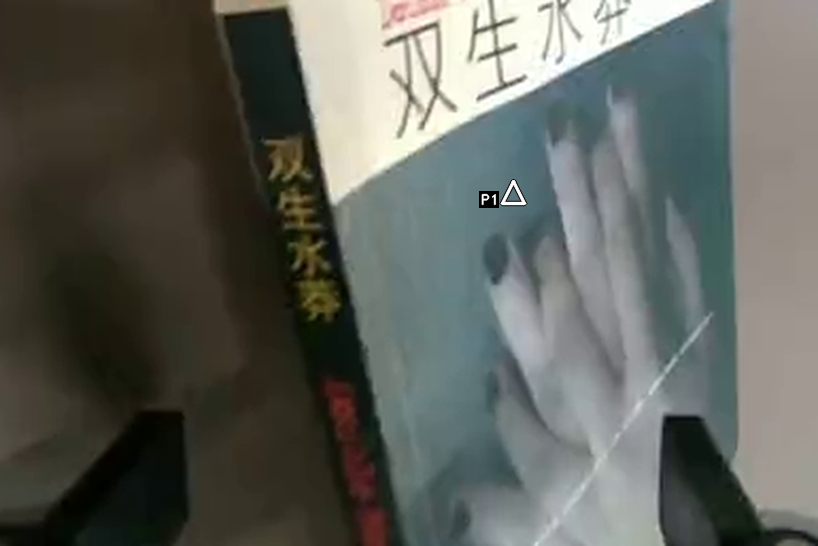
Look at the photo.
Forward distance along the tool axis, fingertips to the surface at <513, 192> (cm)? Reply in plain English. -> Around 0.7 cm to go.
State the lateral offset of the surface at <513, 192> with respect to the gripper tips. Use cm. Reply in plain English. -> It's 1.6 cm to the right.
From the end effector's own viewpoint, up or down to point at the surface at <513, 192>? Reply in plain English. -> Looks like up.
